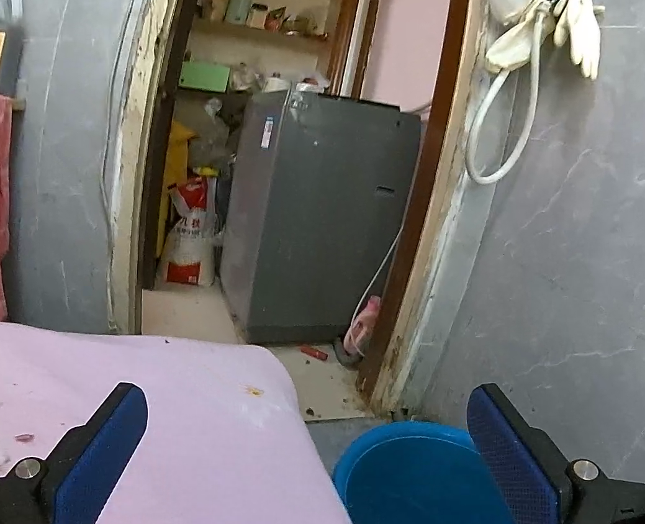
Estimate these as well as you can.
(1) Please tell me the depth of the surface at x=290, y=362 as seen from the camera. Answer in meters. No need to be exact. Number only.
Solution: 1.25
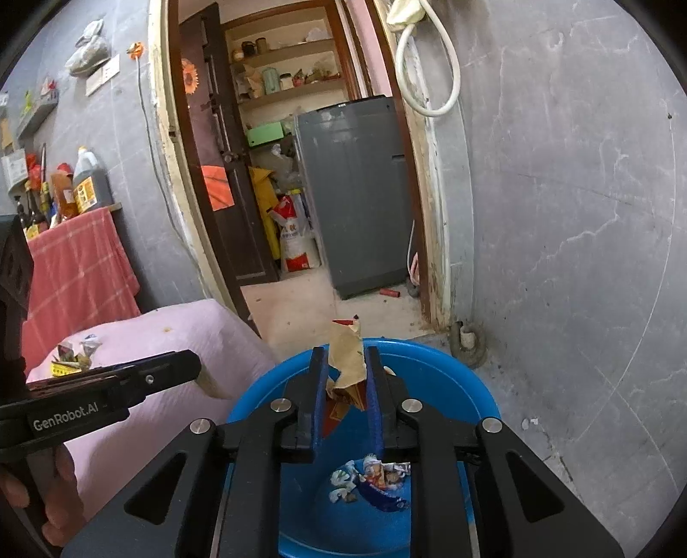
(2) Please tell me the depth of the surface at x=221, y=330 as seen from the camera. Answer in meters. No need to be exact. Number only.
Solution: 0.31
